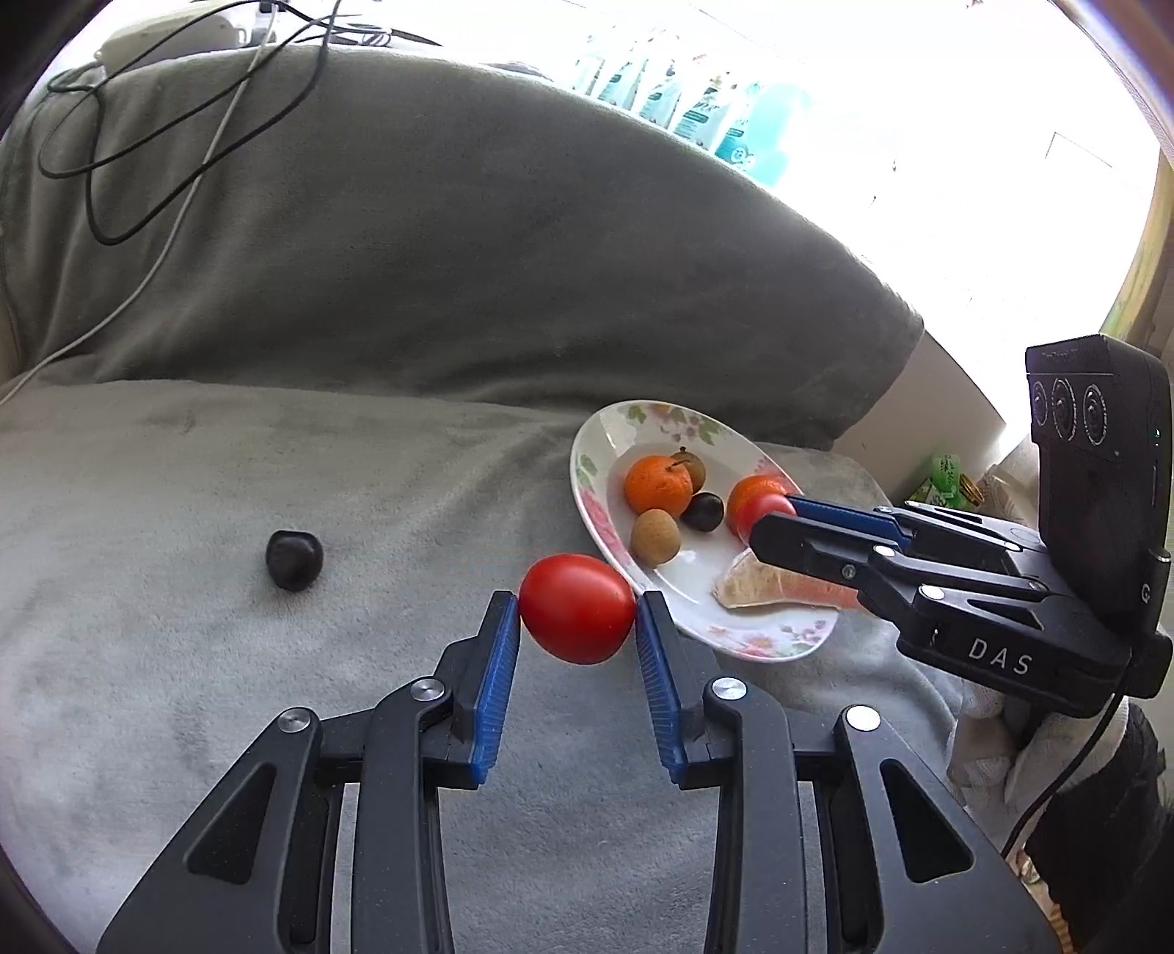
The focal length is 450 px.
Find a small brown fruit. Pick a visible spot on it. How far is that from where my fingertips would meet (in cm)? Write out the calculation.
Where the fingertips would meet: pixel (578, 606), depth ~ 13.1 cm
Small brown fruit: pixel (654, 531), depth ~ 21.8 cm
Forward = object depth - fingertip depth = 21.8 - 13.1 = 8.7 cm
Right of the fingertips ~ 3.7 cm
Down from the fingertips ~ -1.4 cm
Distance = sqrt(forward**2 + right**2 + down**2) = sqrt(8.7**2 + 3.7**2 + (-1.4)**2) = 9.6 cm
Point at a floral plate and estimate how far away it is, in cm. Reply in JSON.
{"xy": [617, 435], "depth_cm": 26.1}
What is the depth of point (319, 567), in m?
0.155
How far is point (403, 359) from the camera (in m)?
0.268
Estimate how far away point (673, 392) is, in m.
0.350
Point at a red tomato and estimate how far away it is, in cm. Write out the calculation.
Position in the image: (577, 607)
Edges: (523, 581), (627, 633)
Size in the image = sqrt((627 - 523)**2 + (633 - 581)**2) = 116 px
Physical size ~ 3.1 cm
Depth = focal length * physical size / size in the image = 450 * 3.1 / 116 = 12.0 cm
